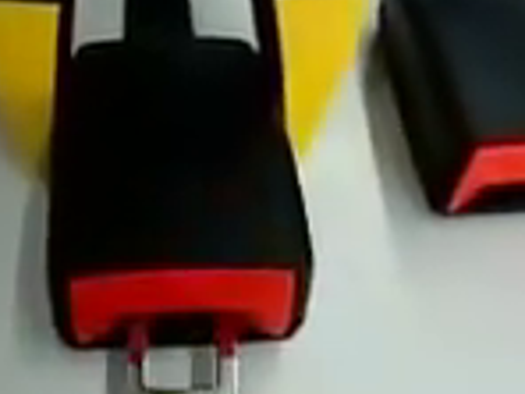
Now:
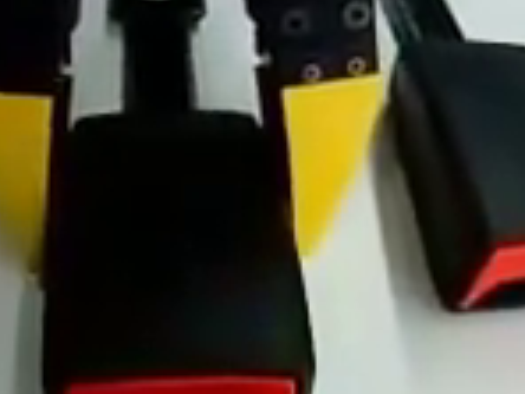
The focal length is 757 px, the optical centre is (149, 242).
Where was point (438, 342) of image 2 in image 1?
[426, 243]
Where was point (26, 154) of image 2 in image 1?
[34, 60]
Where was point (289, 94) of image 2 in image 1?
out of view
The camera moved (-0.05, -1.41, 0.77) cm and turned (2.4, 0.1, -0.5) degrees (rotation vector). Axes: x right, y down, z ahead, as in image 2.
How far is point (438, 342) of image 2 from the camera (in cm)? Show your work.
Same point in image 1: (426, 243)
Lens distortion: too large to triangulate
Depth by eye ≈ 16.7 cm
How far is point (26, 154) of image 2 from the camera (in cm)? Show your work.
Same point in image 1: (34, 60)
Lens distortion: small
With the camera's turn undone = (34, 60) rotated by (-2.4, -0.1, 0.5) degrees = (35, 92)
Disparity in y = 92 − 154 = -62 px
Pixels from centre = 92 − 242 = -150 px
Depth = (focal length × move down − pixels from centre × move ahead) / disparity = (757 × (-1.41) − (-150) × 0.77) / (-62) = (-1067.37 − (-115.5)) / (-62) = -951.87 / (-62) = 15.4 cm
